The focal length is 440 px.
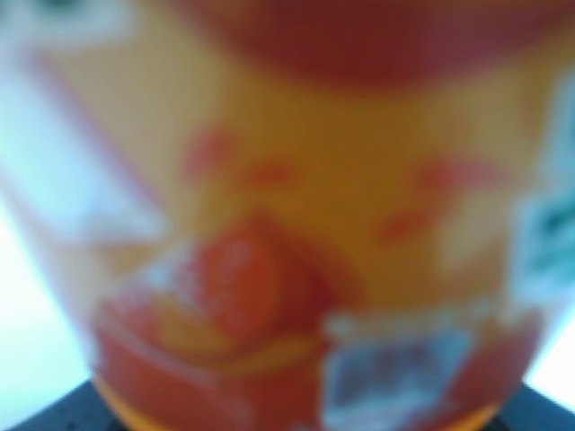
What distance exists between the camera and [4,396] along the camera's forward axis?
14.6cm
